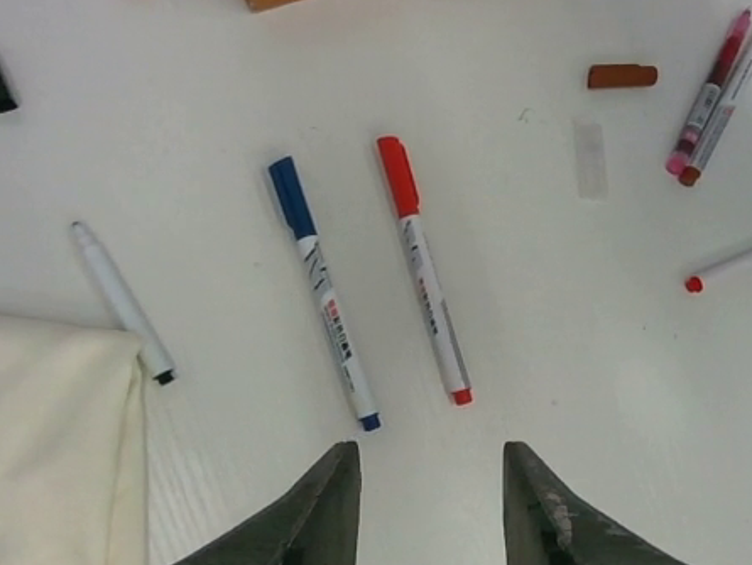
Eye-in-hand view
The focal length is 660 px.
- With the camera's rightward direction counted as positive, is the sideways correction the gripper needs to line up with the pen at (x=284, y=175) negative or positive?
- Negative
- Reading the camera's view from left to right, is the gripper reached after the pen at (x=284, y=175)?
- Yes
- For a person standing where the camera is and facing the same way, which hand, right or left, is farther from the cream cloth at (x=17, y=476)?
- Right
